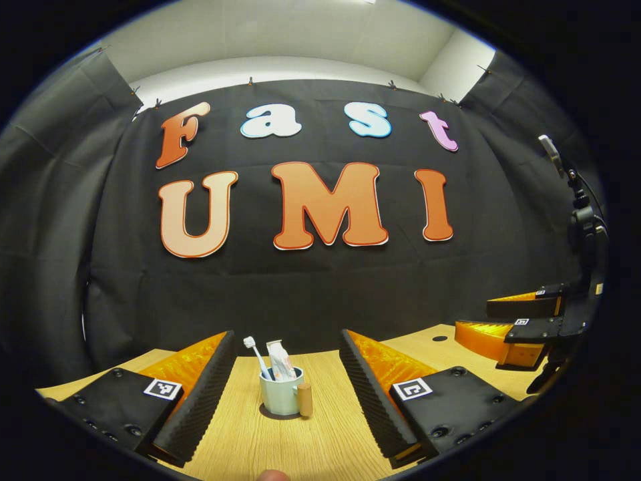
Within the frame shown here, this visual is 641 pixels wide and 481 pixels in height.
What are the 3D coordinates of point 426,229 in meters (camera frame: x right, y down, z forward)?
(0.407, -0.050, 0.747)

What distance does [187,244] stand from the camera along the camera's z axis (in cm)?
58.5

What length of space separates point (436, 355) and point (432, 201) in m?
0.634

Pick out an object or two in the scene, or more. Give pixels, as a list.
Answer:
- toothpaste (282,361)
- desk (329,441)
- coaster (270,414)

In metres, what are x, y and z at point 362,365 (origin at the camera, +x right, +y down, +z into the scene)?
(0.026, 0.077, 0.098)

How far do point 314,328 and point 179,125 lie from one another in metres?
1.055

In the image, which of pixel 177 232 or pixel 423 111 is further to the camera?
pixel 423 111

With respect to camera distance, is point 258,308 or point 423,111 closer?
point 258,308

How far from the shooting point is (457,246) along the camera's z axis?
0.772 meters

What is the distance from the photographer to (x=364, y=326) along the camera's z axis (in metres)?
0.659

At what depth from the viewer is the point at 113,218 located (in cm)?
51.9

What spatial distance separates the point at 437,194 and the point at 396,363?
86.8cm

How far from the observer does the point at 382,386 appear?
7.7cm

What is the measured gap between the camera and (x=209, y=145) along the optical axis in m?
0.648

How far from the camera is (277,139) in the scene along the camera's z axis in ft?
2.276

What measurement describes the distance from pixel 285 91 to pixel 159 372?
1098 millimetres

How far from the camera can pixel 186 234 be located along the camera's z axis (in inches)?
23.15
